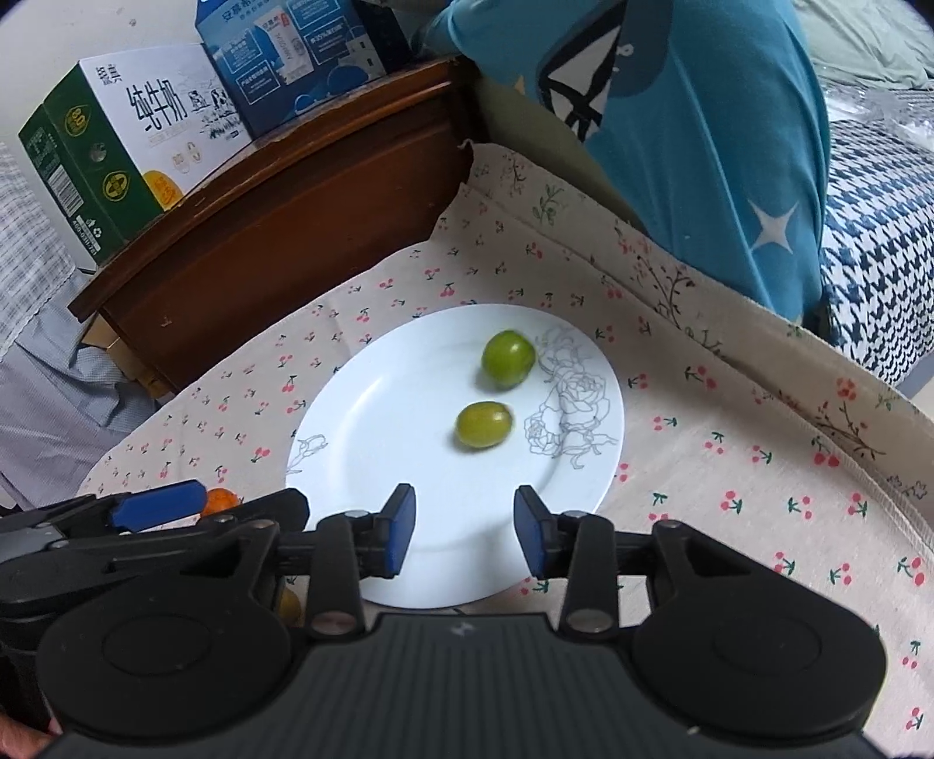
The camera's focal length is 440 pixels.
What is the distance between the camera and the plate located at (377,428)? Report lengths in cm. Format: JSON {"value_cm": 27.7}
Does the yellow-green fruit located at (484,422) stretch wider than 6.7 cm? Format: JSON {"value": false}
